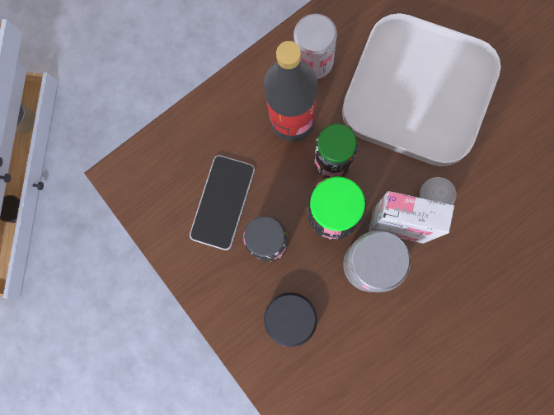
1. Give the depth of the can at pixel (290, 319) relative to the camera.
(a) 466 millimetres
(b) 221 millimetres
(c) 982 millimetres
c
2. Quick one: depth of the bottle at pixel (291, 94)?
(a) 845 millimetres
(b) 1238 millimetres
a
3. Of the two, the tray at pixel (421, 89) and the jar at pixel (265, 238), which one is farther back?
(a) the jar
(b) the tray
b
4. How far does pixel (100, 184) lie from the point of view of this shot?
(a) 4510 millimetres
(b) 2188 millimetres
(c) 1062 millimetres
c
